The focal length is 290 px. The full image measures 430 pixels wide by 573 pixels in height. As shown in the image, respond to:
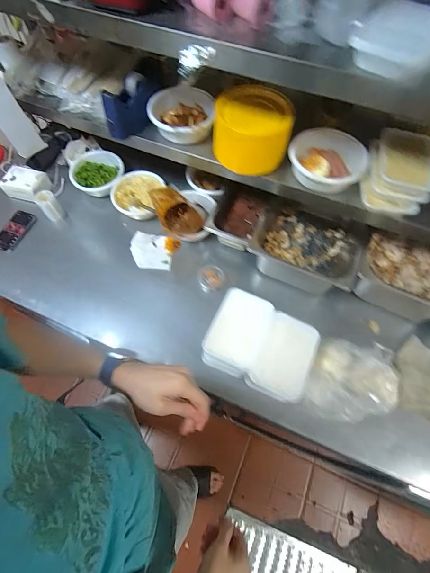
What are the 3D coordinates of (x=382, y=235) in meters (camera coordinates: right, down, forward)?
(0.462, -0.142, 0.800)

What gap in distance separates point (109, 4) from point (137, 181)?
469 mm

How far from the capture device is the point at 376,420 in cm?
67.9

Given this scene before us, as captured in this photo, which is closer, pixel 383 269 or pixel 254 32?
pixel 254 32

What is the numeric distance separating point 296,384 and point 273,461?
94.5 centimetres

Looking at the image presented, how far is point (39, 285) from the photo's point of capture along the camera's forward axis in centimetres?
86.3

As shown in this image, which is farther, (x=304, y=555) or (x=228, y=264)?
(x=304, y=555)

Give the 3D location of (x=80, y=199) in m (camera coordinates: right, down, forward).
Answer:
(-0.460, -0.298, 0.989)

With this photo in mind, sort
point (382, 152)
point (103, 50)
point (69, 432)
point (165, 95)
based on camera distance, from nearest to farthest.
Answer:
point (69, 432) < point (382, 152) < point (165, 95) < point (103, 50)

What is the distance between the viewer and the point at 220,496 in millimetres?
1276

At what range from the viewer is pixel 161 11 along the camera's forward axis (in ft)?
1.747

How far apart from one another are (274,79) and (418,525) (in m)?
1.705

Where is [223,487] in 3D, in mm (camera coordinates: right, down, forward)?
(39, 901, 1296)

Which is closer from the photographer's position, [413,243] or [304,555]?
[413,243]

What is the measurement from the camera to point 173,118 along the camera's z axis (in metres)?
0.769

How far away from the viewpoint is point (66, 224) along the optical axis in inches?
37.01

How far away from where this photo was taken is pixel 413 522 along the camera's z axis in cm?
122.0

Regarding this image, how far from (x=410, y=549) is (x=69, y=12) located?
203.2cm

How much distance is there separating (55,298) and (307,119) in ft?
2.756

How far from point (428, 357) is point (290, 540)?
40.64 inches

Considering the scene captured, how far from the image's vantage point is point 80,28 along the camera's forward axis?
58.1 centimetres

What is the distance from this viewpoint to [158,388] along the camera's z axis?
0.407m

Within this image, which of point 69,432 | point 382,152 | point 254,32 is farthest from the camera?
point 382,152
